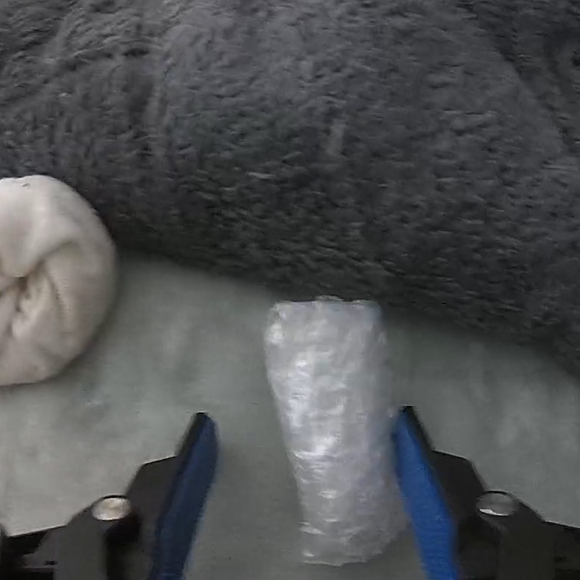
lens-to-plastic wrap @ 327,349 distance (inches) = 4
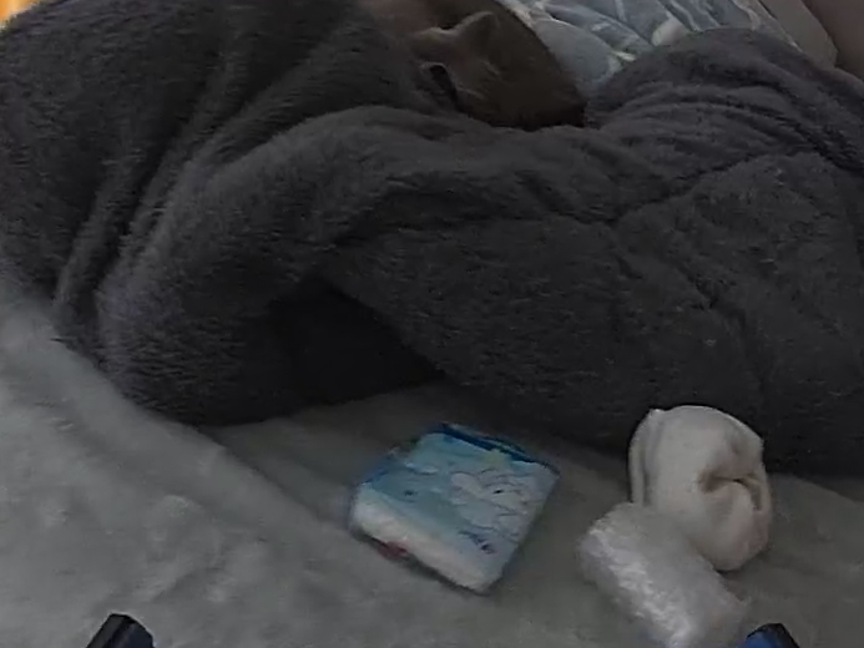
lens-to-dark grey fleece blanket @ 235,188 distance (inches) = 10
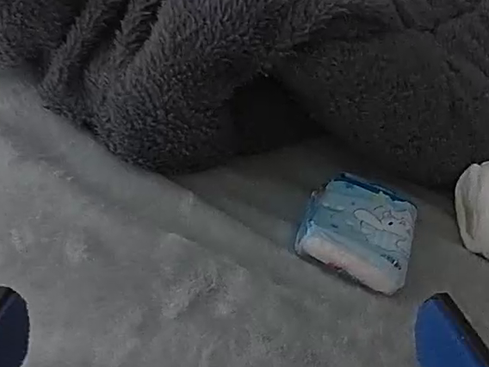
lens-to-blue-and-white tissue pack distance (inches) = 11
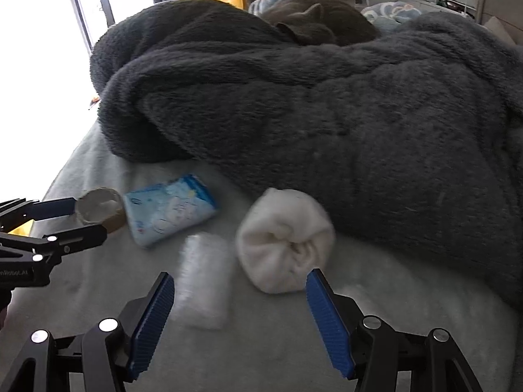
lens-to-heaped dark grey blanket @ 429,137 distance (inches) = 5
